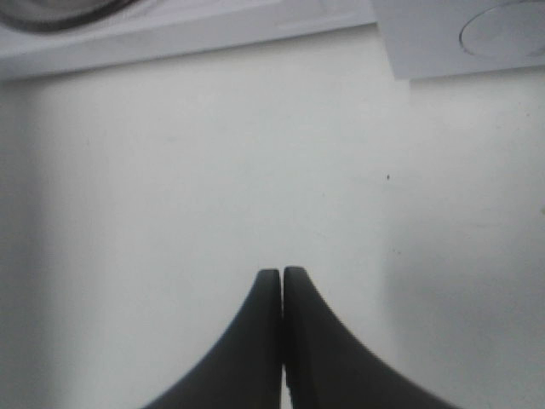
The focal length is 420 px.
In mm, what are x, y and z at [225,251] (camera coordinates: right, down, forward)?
(-25, 33, 225)

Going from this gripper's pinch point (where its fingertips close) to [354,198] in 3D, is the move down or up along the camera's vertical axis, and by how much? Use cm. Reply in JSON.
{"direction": "up", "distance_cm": 2.7}

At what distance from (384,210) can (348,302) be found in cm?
4.6

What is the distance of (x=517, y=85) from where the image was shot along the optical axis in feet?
0.635

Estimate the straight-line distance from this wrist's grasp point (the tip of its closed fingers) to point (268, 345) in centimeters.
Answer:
4.1

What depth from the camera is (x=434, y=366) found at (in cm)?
17.7

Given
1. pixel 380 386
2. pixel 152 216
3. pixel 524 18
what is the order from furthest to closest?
pixel 152 216 > pixel 524 18 > pixel 380 386

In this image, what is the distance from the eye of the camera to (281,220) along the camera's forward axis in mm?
218

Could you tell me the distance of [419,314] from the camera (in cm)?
18.4

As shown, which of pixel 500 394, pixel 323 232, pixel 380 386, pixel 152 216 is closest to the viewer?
pixel 380 386

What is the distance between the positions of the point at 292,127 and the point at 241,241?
2.64 inches

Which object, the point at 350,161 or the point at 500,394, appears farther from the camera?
the point at 350,161

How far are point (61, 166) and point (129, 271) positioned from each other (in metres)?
0.093

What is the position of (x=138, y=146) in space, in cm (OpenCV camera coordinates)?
(-8.4, -2.7, 26.6)

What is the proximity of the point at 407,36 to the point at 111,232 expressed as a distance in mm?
195

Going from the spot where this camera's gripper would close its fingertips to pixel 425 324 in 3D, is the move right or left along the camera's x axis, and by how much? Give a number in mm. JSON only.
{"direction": "right", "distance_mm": 65}

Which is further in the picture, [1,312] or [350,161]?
[1,312]

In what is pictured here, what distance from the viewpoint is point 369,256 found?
19.8 centimetres

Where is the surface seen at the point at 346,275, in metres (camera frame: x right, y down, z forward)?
(0.034, 0.040, 0.199)

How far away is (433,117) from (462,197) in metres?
0.041

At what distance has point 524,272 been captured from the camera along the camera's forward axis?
174 millimetres

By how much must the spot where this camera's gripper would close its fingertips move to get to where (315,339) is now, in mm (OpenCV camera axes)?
(8, -2, -38)

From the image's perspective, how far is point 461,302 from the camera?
0.179 metres

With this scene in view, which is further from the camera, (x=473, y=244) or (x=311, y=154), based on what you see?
(x=311, y=154)

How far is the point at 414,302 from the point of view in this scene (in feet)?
0.610

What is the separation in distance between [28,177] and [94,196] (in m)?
0.058

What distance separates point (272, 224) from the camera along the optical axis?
8.65 inches
